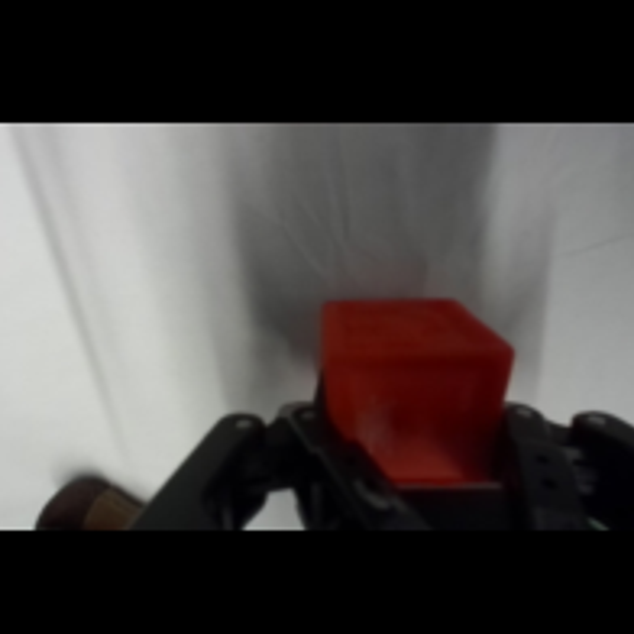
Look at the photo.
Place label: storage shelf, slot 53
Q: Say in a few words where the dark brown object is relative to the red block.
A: Below and to its left
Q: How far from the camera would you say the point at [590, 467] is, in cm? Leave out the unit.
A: 10.8
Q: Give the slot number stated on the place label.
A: Slot 53
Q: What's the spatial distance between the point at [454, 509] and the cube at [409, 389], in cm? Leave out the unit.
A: 4.2
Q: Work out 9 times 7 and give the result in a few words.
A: 63
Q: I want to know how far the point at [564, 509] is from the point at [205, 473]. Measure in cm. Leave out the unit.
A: 7.7
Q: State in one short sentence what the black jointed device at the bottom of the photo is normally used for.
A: It is normally used to grasp and move objects.
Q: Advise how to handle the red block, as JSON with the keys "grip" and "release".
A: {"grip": "hold two opposite sides firmly", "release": "lower it onto a flat surface before opening"}
